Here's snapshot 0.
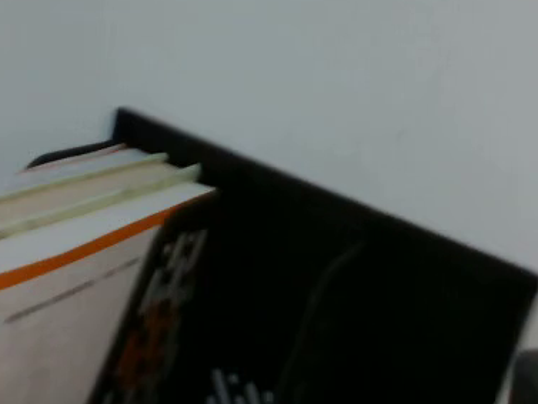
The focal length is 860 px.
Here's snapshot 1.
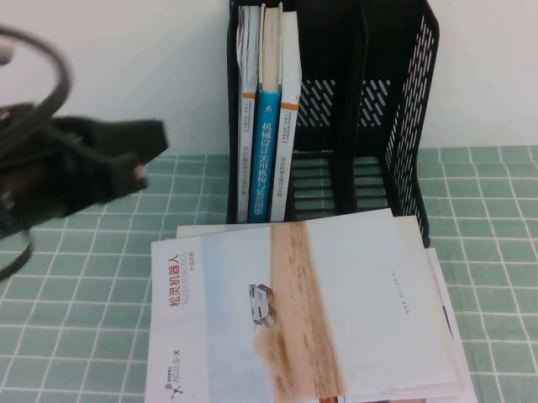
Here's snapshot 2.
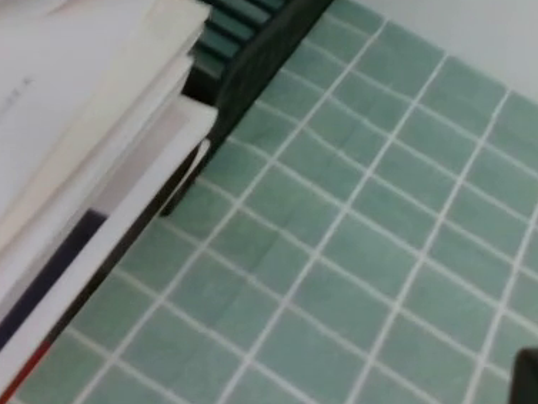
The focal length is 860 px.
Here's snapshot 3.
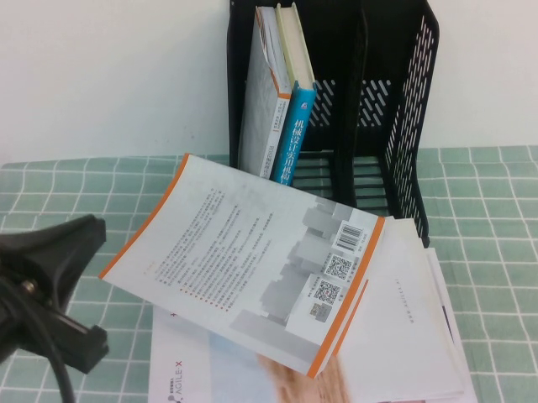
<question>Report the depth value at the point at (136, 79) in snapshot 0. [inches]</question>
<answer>18.9 in from the camera.</answer>
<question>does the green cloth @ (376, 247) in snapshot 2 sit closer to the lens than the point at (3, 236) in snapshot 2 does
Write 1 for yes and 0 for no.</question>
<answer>0</answer>
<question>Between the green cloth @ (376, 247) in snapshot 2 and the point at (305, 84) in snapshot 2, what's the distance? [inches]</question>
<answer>~4.5 in</answer>
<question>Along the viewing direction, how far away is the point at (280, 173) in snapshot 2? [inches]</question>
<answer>The depth is 17.8 in.</answer>
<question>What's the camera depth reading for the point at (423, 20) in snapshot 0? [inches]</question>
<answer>About 16.0 in from the camera.</answer>
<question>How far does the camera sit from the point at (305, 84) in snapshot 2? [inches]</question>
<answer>Close to 19.8 in.</answer>
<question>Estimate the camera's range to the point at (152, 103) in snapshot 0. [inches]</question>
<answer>18.9 in.</answer>
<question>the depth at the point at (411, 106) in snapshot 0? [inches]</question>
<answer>Roughly 16.4 in from the viewpoint.</answer>
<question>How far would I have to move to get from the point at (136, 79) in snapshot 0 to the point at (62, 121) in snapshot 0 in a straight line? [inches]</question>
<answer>About 2.4 in, straight-line.</answer>
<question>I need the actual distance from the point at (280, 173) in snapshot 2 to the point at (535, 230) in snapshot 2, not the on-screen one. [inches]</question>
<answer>Roughly 6.1 in.</answer>
